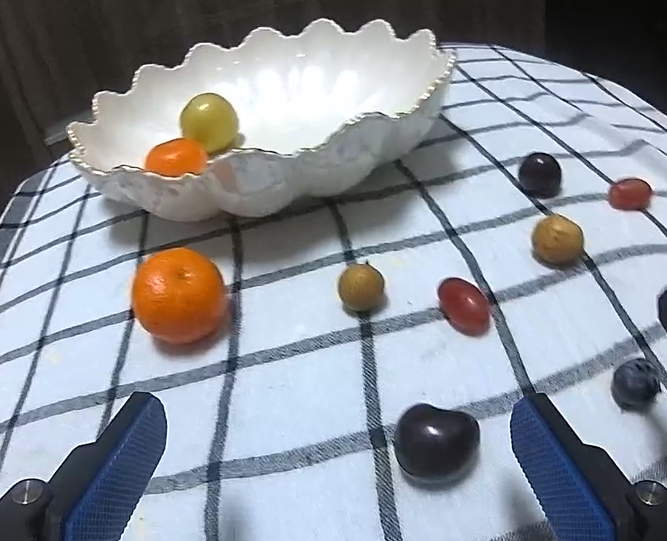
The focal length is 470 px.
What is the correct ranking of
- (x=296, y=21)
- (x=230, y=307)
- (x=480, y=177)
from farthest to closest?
(x=296, y=21), (x=480, y=177), (x=230, y=307)

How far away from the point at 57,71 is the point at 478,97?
69.4 centimetres

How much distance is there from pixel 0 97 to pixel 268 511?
0.859 meters

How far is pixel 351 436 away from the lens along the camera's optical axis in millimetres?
166

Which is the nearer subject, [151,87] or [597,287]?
[597,287]

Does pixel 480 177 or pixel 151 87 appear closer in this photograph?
pixel 480 177

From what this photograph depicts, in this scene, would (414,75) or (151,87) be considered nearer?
(414,75)

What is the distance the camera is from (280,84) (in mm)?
415

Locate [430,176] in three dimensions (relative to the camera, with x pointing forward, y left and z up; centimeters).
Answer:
(29.4, -6.3, 6.1)

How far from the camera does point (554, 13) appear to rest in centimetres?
71.2

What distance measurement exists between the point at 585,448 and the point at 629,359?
0.113 meters

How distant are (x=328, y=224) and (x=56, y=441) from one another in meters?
0.190

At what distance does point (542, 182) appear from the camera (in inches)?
9.90

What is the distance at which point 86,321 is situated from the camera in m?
0.235

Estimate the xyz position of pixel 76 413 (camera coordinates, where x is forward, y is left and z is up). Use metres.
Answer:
(0.189, 0.122, -0.068)

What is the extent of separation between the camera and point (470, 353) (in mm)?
187

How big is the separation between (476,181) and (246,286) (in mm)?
156

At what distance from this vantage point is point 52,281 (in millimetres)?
267

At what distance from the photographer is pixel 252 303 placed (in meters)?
0.231

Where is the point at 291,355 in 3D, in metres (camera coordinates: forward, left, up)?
(0.202, 0.018, -0.037)

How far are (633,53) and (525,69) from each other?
353mm

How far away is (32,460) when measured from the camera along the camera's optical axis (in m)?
0.169

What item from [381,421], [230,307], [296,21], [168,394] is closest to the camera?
[381,421]
